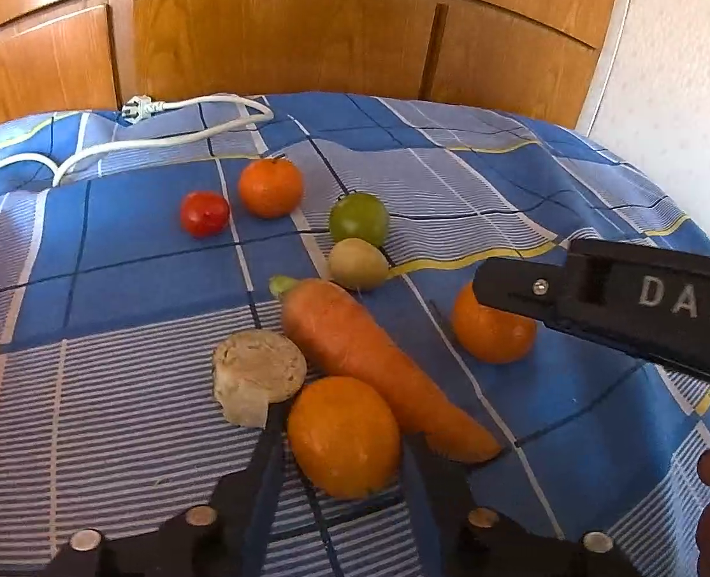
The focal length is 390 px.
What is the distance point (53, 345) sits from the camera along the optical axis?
5.51 inches

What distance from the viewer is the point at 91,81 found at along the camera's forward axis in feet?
1.022

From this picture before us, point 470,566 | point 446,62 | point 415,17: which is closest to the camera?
point 470,566

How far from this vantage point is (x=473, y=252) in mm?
233

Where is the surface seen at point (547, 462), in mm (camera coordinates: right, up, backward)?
(77, -66, -130)

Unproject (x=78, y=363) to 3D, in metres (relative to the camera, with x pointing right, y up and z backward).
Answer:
(-0.120, -0.029, -0.137)

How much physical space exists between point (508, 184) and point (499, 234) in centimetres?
9.6

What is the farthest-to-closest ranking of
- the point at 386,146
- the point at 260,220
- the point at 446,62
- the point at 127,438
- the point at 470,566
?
the point at 446,62, the point at 386,146, the point at 260,220, the point at 127,438, the point at 470,566

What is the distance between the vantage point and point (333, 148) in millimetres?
296

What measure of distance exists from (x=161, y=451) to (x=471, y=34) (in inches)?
23.21

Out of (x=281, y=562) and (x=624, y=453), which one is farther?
(x=624, y=453)

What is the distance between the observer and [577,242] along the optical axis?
0.243 feet

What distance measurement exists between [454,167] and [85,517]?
0.346m

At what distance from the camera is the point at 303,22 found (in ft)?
1.231

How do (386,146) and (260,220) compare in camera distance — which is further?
(386,146)

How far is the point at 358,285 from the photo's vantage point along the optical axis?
0.616ft

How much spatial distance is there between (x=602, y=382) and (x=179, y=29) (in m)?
0.476

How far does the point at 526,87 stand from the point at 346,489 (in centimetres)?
66.5

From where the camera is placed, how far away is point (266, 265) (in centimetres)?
20.0

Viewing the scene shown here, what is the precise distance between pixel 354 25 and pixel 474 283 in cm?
41.0

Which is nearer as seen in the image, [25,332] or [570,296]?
[570,296]

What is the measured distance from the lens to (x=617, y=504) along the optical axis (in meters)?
0.115

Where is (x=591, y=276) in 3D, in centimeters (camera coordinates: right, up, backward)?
(5.0, 0.4, -7.2)
